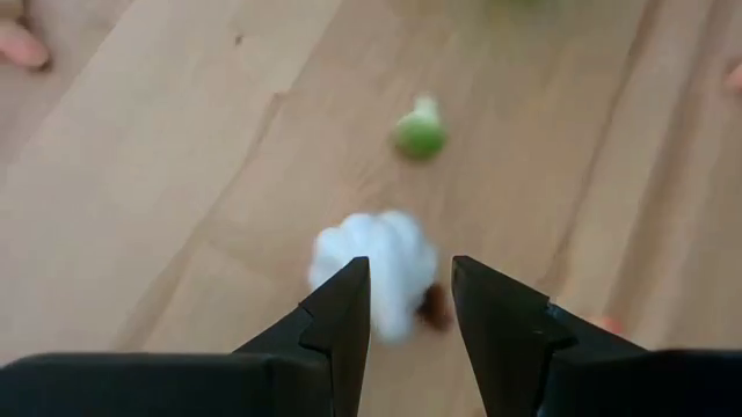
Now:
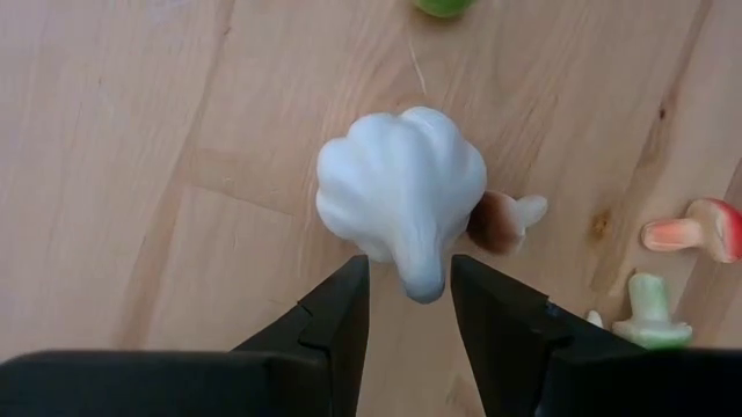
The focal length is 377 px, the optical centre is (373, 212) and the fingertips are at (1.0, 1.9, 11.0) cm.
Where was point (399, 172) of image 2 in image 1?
[378, 255]
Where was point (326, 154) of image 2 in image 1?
[322, 237]
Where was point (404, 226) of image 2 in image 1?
[379, 293]
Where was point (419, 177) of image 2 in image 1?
[392, 261]
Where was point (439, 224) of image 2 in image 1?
[404, 294]
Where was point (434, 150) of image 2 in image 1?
[404, 242]
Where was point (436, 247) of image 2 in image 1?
[402, 311]
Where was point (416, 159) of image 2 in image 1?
[391, 247]
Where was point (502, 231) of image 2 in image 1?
[444, 312]
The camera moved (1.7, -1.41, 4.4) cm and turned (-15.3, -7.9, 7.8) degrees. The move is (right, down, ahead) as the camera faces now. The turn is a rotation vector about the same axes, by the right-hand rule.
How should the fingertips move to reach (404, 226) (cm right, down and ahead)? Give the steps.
In image 1: (379, 293)
Lens distortion: small
With the camera's turn undone = (379, 293) rotated by (15.3, 7.9, -7.8) degrees = (435, 187)
Disparity in y = 187 - 226 = -39 px
Pixels from centre = 187 - 212 = -25 px
Depth = (focal length * move down - pixels from centre * move ahead) / disparity = (377 * (-1.41) - (-25) * 4.4) / (-39) = (-531.57 - (-110)) / (-39) = -421.57 / (-39) = 10.8 cm
Right of the camera = (x - centre x) * depth / focal length = (404 - 373) * 10.8 / 377 = 0.9 cm
Down from the camera = (y - centre y) * depth / focal length = (226 - 212) * 10.8 / 377 = 0.4 cm
Offset = (right, down, depth) - fingertips = (0.9, 0.4, 10.8) - (1.0, 1.9, 11.0) = (-0.1, -1.5, -0.2) cm
Between the fingers? maybe
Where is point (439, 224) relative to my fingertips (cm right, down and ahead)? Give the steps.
In image 1: (404, 294)
Lens distortion: small
With the camera's turn undone = (404, 294) rotated by (15.3, 7.9, -7.8) degrees = (460, 184)
Disparity in y = 184 - 224 = -40 px
Pixels from centre = 184 - 212 = -28 px
Depth = (focal length * move down - pixels from centre * move ahead) / disparity = (377 * (-1.41) - (-28) * 4.4) / (-40) = (-531.57 - (-123.2)) / (-40) = -408.37 / (-40) = 10.2 cm
Right of the camera = (x - centre x) * depth / focal length = (439 - 373) * 10.2 / 377 = 1.8 cm
Down from the camera = (y - centre y) * depth / focal length = (224 - 212) * 10.2 / 377 = 0.3 cm
Offset = (right, down, depth) - fingertips = (1.8, 0.3, 10.2) - (1.0, 1.9, 11.0) = (0.8, -1.6, -0.8) cm
Between the fingers? maybe
